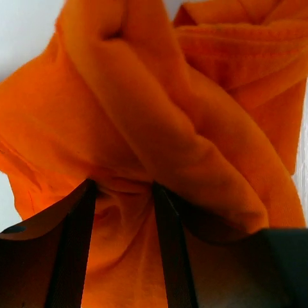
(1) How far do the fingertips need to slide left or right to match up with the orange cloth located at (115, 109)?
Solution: 0.3cm left
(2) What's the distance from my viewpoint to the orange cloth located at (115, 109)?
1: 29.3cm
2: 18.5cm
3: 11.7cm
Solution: 3
